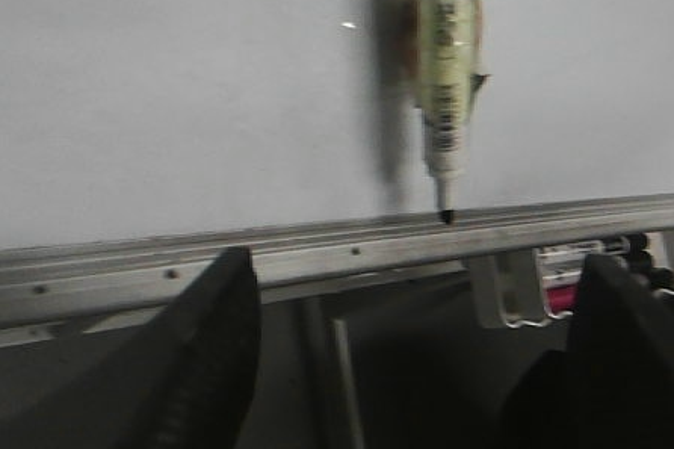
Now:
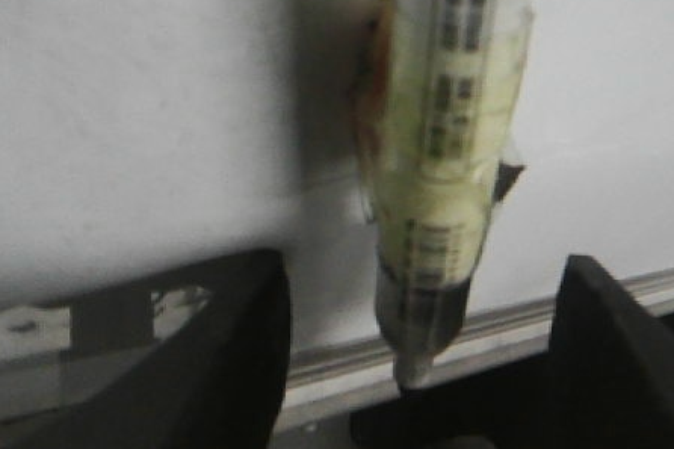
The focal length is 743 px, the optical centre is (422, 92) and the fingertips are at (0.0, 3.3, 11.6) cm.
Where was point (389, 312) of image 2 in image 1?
[429, 149]
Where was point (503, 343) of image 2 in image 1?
[506, 234]
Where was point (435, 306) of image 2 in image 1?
[450, 136]
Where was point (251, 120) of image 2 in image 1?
[356, 54]
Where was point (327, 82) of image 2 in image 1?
[388, 37]
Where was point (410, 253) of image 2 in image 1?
[435, 105]
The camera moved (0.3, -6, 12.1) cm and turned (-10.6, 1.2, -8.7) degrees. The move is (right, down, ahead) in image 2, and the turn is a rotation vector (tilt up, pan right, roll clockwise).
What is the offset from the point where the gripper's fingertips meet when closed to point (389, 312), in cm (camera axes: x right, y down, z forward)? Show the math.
Match in image 1: (429, 149)
Lens distortion: small
Corrected for the turn = (429, 149) rotated by (10.6, -1.2, 8.7) degrees = (415, 11)
Disparity in y = 11 - 312 = -301 px
Pixels from centre = 11 - 92 = -81 px
Depth = (focal length * move down - pixels from centre * move ahead) / disparity = (743 * (-6) - (-81) * 12.1) / (-301) = (-4458 - (-980.1)) / (-301) = -3477.9 / (-301) = 11.6 cm
Right of the camera = (x - centre x) * depth / focal length = (389 - 422) * 11.6 / 743 = -0.5 cm
Down from the camera = (y - centre y) * depth / focal length = (312 - 92) * 11.6 / 743 = 3.4 cm
From the fingertips = (right, down, depth) - fingertips = (-0.5, 3.4, 11.6) - (0.0, 3.3, 11.6) = (-0.5, 0.1, 0.0) cm
Would the fingertips close on that exact spot? yes
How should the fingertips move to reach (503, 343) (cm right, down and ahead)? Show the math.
Match in image 1: (506, 234)
Lens distortion: small
Corrected for the turn = (506, 234) rotated by (10.6, -1.2, 8.7) degrees = (477, 105)
Disparity in y = 105 - 343 = -238 px
Pixels from centre = 105 - 92 = 13 px
Depth = (focal length * move down - pixels from centre * move ahead) / disparity = (743 * (-6) - 13 * 12.1) / (-238) = (-4458 - 157.3) / (-238) = -4615.3 / (-238) = 19.4 cm
Right of the camera = (x - centre x) * depth / focal length = (503 - 422) * 19.4 / 743 = 2.1 cm
Down from the camera = (y - centre y) * depth / focal length = (343 - 92) * 19.4 / 743 = 6.6 cm
From the fingertips = (right, down, depth) - fingertips = (2.1, 6.6, 19.4) - (0.0, 3.3, 11.6) = (2.1, 3.3, 7.8) cm
Would the fingertips close on that exact spot? no
